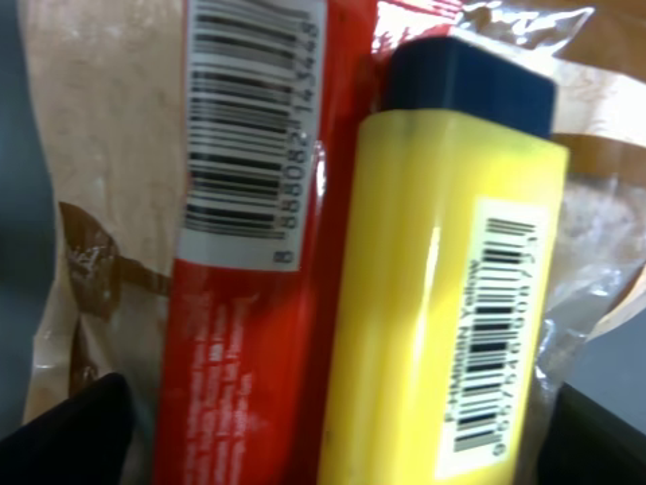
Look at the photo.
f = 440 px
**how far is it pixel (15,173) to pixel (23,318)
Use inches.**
1.1in

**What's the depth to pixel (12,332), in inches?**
3.4in

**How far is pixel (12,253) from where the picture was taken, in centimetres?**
8.5cm

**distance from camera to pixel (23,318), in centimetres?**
8.6cm

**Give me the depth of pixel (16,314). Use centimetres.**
8.6cm

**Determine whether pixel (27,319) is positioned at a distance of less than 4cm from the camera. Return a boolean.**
False

